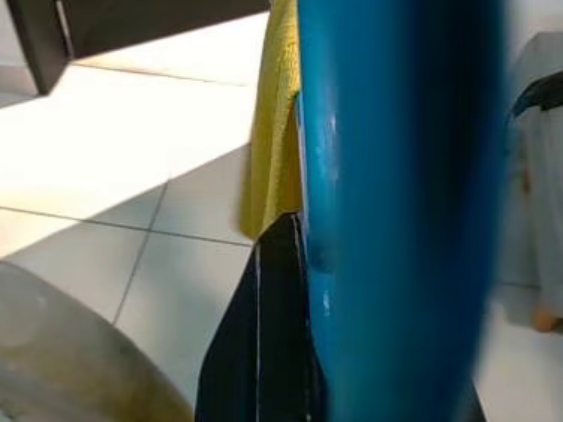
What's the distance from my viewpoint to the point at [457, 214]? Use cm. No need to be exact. ~6 cm
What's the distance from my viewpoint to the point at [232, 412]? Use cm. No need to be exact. ~7 cm
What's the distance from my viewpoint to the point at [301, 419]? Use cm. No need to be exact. ~7 cm
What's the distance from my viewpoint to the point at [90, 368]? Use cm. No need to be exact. ~44 cm
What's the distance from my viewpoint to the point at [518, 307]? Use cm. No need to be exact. ~99 cm
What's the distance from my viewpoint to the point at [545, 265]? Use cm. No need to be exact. ~85 cm
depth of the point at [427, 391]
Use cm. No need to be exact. ~6 cm
